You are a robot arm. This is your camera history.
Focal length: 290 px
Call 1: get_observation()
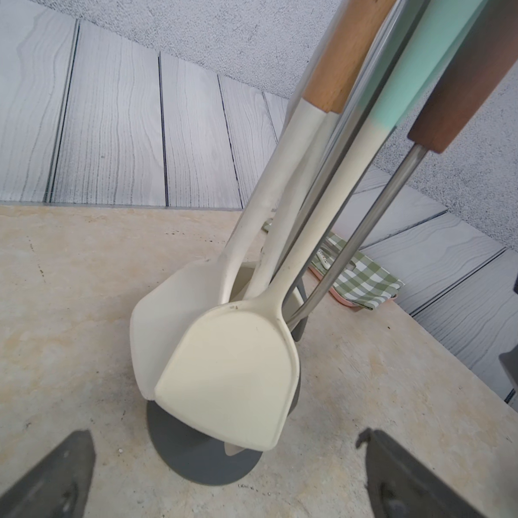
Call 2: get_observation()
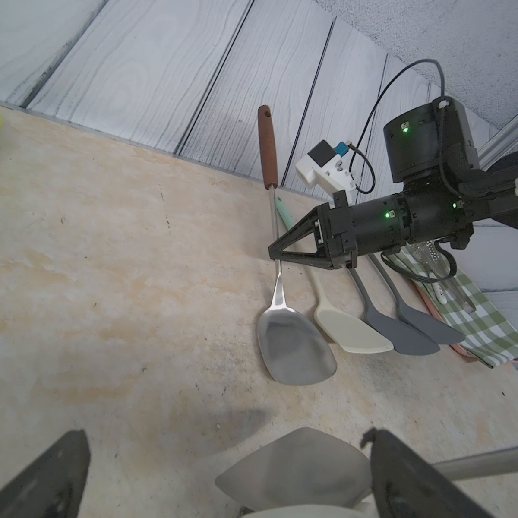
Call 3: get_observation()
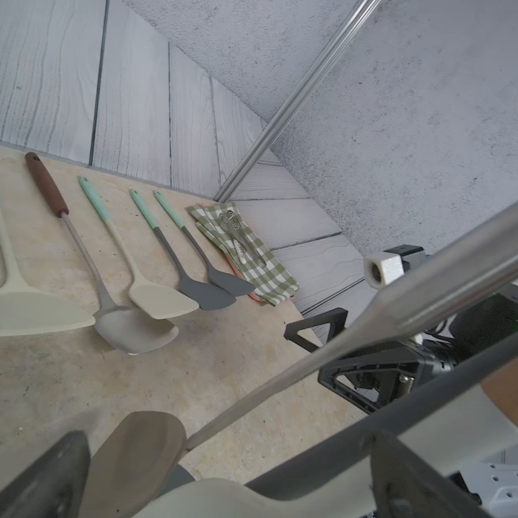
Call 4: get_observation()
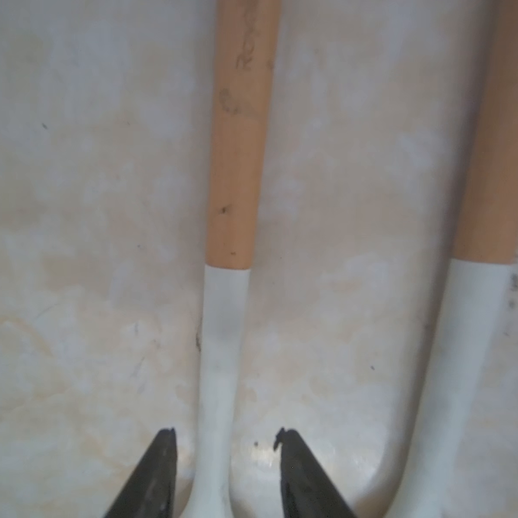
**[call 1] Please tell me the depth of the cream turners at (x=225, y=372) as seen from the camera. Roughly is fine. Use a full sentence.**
From where the picture was taken, the cream turners at (x=225, y=372) is about 20 cm away.

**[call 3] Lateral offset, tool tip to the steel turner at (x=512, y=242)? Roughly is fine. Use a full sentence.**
Lining my fingers up with the steel turner at (x=512, y=242) takes a sideways move of 10 cm to the right.

